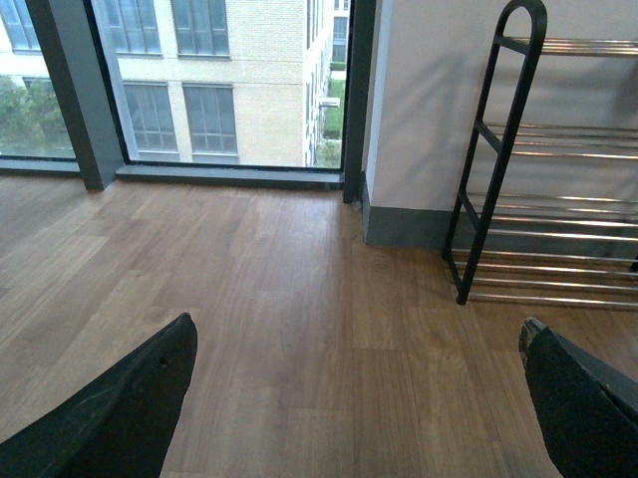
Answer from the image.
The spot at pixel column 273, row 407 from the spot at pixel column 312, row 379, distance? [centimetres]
8.3 centimetres.
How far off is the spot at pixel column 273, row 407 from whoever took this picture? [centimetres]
64.8 centimetres.
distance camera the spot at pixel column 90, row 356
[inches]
29.0 inches.
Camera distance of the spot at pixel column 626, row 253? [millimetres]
994 millimetres.
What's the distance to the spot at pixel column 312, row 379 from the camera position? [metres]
0.692 metres.
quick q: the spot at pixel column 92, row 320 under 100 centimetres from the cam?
Yes.
